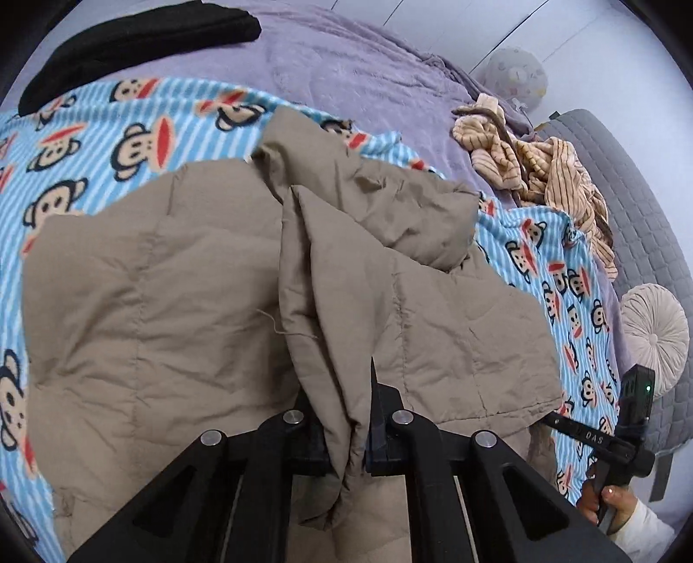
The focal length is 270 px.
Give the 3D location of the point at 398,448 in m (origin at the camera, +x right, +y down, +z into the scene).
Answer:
(0.015, 0.046, 0.070)

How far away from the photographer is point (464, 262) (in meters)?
0.270

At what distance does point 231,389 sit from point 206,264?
6.8 cm

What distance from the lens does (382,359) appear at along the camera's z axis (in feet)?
0.520

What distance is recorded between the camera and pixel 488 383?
0.676 ft

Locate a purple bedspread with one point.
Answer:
(346, 65)

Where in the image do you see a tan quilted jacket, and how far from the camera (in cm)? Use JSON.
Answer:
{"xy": [181, 281], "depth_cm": 12.2}

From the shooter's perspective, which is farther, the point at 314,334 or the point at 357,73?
the point at 357,73

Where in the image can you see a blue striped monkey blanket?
(108, 143)

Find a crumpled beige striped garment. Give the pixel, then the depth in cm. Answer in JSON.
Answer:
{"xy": [542, 172], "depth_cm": 48.9}

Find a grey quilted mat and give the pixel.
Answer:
[641, 216]

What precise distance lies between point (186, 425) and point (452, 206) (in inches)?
11.03

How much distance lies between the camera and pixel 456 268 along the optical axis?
0.860 feet

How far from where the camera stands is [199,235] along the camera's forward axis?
0.132 m

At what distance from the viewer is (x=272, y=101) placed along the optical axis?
24.0 centimetres

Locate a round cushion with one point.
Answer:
[654, 328]

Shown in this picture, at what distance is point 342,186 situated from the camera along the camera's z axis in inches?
7.13

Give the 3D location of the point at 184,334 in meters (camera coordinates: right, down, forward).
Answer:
(-0.086, 0.020, 0.120)

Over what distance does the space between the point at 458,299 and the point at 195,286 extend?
207 millimetres

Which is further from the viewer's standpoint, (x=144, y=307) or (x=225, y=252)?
(x=225, y=252)

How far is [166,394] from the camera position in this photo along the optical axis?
11.2 centimetres

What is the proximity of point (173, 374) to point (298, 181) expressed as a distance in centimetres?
14.8

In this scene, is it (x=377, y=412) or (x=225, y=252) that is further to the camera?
(x=225, y=252)
